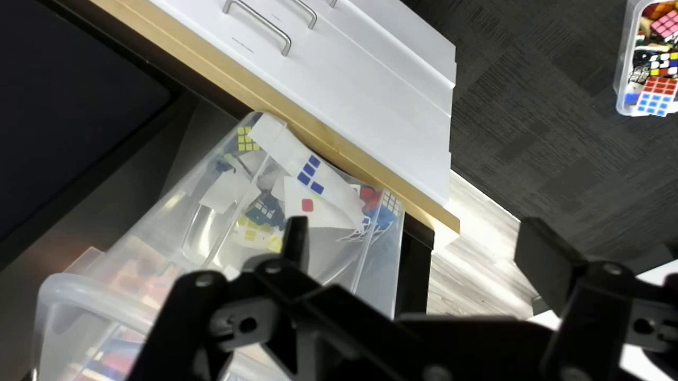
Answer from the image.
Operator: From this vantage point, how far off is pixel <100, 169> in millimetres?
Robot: 370 millimeters.
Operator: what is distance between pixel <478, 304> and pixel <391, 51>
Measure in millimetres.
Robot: 1679 millimeters.
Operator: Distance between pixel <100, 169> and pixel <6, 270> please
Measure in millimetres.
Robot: 117 millimeters.
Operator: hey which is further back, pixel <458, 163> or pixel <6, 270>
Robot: Pixel <458, 163>.
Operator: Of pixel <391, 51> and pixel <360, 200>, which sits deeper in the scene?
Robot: Pixel <391, 51>.
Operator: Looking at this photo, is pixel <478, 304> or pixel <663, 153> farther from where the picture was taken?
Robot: Pixel <478, 304>.
